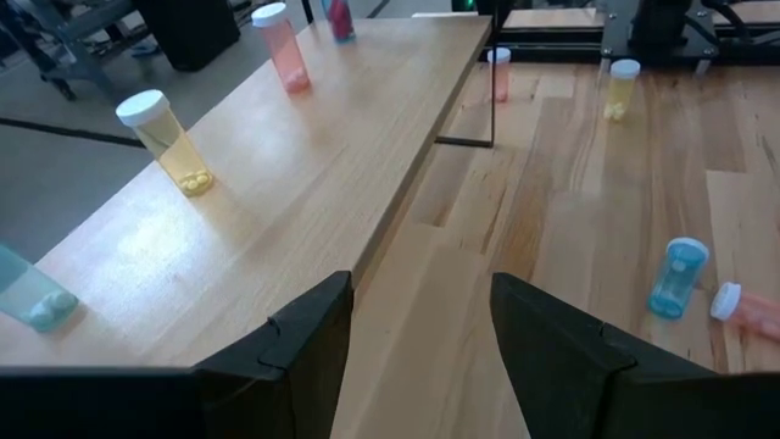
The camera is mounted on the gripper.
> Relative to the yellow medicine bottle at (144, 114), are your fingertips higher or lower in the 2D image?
lower
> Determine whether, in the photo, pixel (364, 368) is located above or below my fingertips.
below
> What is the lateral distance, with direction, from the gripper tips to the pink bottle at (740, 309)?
right: 22.8cm
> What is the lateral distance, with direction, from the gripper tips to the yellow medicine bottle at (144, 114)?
left: 14.5cm
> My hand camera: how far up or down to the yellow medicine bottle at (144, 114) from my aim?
up: 3.8cm
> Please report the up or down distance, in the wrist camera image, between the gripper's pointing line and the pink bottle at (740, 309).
down: 9.2cm
